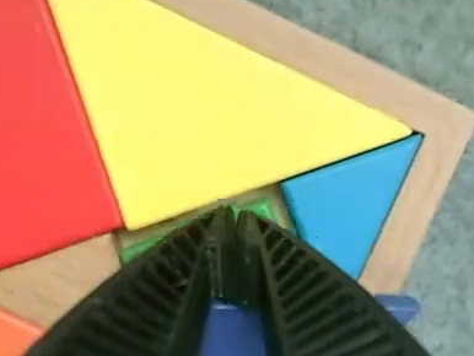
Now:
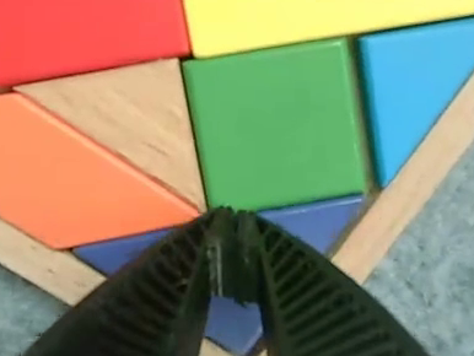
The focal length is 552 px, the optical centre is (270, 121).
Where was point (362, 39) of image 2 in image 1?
[284, 184]
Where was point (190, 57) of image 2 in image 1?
[123, 229]
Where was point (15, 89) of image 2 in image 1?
out of view
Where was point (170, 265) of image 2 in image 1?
on the gripper
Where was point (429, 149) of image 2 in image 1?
[371, 278]
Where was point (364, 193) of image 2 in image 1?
hidden
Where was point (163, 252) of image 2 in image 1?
on the gripper
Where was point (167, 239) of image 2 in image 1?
on the gripper
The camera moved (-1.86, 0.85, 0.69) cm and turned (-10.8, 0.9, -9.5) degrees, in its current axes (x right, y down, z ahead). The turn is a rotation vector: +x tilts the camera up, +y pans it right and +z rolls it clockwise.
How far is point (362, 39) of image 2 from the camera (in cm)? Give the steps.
In image 1: (284, 184)
Lens distortion: small
Corrected for the turn = (284, 184) rotated by (10.8, -0.9, 9.5) degrees = (273, 81)
Disparity in x = 273 - 362 = -89 px
Pixels from centre = 273 - 270 = 3 px
Depth = (focal length * move right - pixels from centre * move ahead) / disparity = (552 * (-1.86) - 3 * 0.69) / (-89) = (-1026.72 - 2.07) / (-89) = -1028.79 / (-89) = 11.6 cm
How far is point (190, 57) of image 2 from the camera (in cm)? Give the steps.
In image 1: (123, 229)
Lens distortion: small
Corrected for the turn = (123, 229) rotated by (10.8, -0.9, 9.5) degrees = (109, 98)
Disparity in x = 109 - 190 = -81 px
Pixels from centre = 109 - 270 = -161 px
Depth = (focal length * move right - pixels from centre * move ahead) / disparity = (552 * (-1.86) - (-161) * 0.69) / (-81) = (-1026.72 - (-111.09)) / (-81) = -915.63 / (-81) = 11.3 cm
